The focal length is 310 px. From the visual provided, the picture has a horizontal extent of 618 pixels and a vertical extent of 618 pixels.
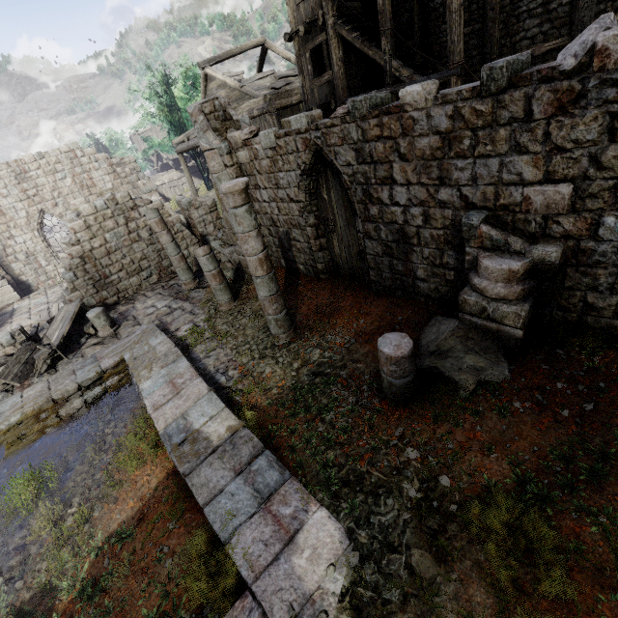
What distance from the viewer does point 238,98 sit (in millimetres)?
18422

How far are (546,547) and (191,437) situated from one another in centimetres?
524

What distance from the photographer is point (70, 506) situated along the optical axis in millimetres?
5875

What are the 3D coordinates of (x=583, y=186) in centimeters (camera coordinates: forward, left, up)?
(414, -368, 164)

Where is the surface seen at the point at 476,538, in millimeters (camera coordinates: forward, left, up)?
(3387, -1836, -2514)

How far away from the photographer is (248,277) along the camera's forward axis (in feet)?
39.3

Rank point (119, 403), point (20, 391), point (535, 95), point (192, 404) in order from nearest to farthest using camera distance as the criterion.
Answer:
point (535, 95) → point (192, 404) → point (119, 403) → point (20, 391)

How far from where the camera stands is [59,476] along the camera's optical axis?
6.61m

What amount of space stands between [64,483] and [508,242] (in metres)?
9.60

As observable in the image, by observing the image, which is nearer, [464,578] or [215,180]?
[464,578]

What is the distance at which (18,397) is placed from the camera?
8617 mm

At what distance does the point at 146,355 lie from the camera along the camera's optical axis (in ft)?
28.3

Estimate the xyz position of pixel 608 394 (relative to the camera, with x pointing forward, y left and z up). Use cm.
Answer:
(417, -405, -115)

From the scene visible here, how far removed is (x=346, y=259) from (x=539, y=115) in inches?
208

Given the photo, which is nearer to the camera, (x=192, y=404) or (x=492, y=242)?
(x=492, y=242)

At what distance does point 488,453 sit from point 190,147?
2362 centimetres

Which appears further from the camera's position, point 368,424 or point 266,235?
point 266,235

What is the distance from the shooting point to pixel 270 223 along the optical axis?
10.4m

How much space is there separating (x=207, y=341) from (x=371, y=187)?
6.09m

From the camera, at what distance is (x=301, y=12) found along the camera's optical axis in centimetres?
1235

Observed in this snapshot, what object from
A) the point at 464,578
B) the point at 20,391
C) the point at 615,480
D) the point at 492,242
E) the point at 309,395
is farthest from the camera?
the point at 20,391

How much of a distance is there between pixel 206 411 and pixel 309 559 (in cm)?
328

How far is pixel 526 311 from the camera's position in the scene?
474cm
